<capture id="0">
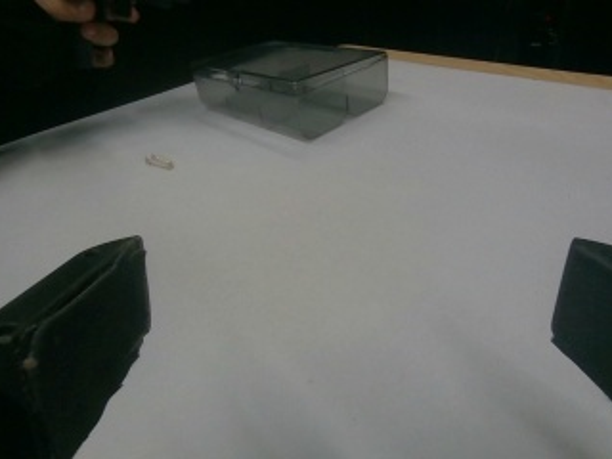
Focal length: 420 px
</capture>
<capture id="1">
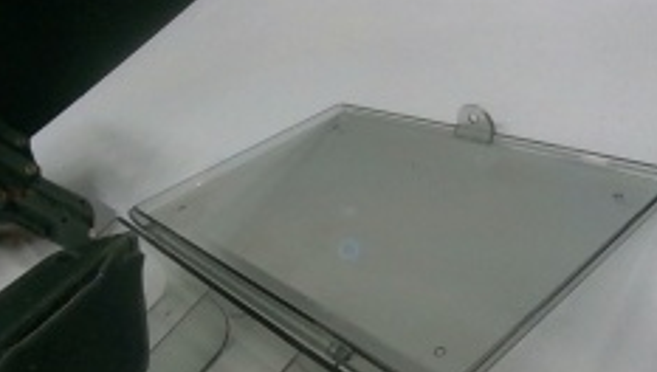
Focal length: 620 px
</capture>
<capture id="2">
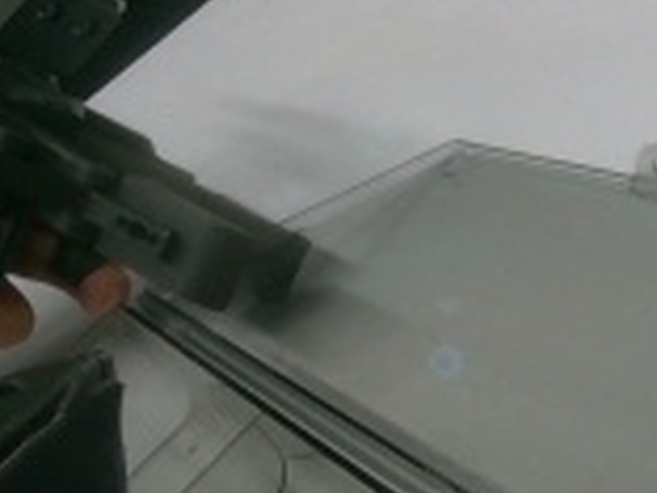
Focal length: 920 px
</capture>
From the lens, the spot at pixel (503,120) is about 33.1cm away.
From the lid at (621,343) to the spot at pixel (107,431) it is 16.6cm.
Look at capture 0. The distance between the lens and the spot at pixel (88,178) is 38.2cm.
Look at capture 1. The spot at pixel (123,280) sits 7.9cm from the camera.
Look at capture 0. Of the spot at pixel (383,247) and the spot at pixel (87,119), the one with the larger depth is the spot at pixel (87,119).
